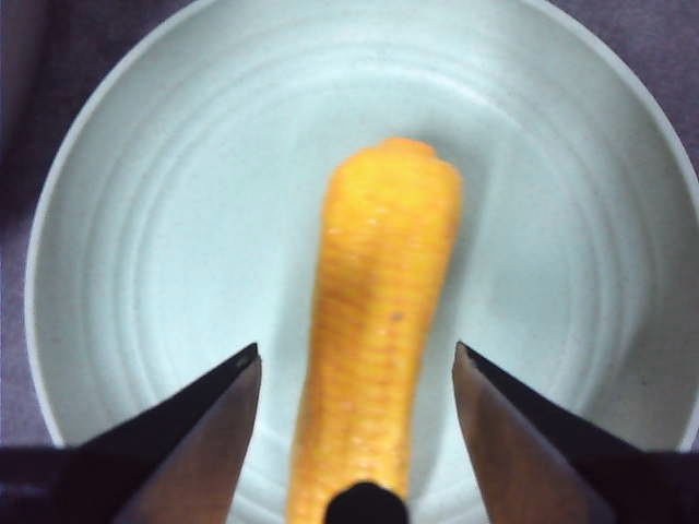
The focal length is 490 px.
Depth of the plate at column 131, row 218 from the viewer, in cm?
Maybe 16.6 centimetres.
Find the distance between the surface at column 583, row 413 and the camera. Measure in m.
About 0.155 metres from the camera.
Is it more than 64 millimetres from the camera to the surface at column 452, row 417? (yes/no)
Yes
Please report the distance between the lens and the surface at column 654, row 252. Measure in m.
It's about 0.145 metres away.
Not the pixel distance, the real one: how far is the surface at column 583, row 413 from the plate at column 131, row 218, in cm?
It's about 16.0 centimetres.
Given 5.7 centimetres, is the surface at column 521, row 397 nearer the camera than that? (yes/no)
No
